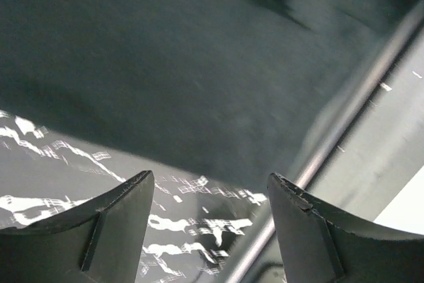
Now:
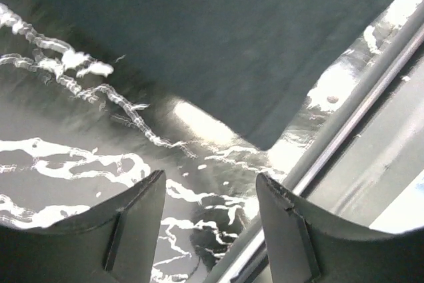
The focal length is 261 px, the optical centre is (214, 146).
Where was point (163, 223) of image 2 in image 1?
[150, 252]
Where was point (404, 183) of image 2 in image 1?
[399, 187]
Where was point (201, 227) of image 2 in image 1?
[190, 252]
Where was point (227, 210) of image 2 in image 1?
[212, 234]
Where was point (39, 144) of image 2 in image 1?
[13, 200]
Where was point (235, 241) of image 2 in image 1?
[227, 259]
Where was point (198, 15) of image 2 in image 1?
[145, 65]
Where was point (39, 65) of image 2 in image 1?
out of view
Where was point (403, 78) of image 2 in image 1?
[384, 87]
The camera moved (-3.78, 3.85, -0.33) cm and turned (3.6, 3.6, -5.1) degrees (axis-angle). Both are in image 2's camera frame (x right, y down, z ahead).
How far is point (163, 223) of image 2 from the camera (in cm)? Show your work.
Same point in image 1: (150, 252)
Lens distortion: small
Without the rotation = (150, 252) rotated by (-3.6, -3.6, 5.1) degrees = (120, 267)
Disparity in y = 267 - 223 = 44 px
Pixels from centre = 267 - 146 = 121 px
Depth = (focal length * move down - pixels from centre * move ahead) / disparity = (261 * 3.85 - 121 * (-0.33)) / 44 = (1004.85 - (-39.93)) / 44 = 1044.78 / 44 = 23.7 cm
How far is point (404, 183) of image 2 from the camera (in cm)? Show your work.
Same point in image 1: (399, 187)
Lens distortion: small
Without the rotation = (399, 187) rotated by (-3.6, -3.6, 5.1) degrees = (373, 217)
Disparity in y = 217 - 183 = 34 px
Pixels from centre = 217 - 146 = 71 px
Depth = (focal length * move down - pixels from centre * move ahead) / disparity = (261 * 3.85 - 71 * (-0.33)) / 34 = (1004.85 - (-23.43)) / 34 = 1028.28 / 34 = 30.2 cm
